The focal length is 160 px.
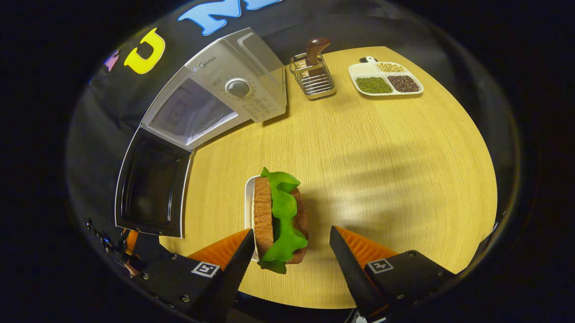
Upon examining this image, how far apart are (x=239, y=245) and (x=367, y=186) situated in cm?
18.4

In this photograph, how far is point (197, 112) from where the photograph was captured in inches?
13.77

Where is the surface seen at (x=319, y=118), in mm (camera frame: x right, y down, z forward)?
(63, -98, 285)

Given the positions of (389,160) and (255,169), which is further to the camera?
(255,169)

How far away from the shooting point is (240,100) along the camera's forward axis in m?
0.265

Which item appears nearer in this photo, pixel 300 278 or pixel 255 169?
pixel 300 278

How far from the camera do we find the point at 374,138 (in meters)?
0.216

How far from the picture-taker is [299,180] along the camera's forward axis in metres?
0.252

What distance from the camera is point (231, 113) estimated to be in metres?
0.366

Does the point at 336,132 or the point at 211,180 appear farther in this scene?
the point at 211,180

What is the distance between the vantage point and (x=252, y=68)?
21.2 cm

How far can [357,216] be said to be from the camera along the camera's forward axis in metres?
0.184

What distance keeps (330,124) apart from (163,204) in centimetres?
51.4

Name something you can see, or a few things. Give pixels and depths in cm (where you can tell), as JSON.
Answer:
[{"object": "microwave", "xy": [219, 98], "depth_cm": 28.6}, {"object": "small white tray", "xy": [248, 202]}, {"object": "wire utensil holder", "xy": [313, 76]}]

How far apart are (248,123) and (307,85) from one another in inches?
7.85

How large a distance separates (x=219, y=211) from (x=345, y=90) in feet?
1.408

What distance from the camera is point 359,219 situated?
18.0 cm

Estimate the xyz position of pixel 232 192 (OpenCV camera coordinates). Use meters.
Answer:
(-0.125, 0.078, 0.320)
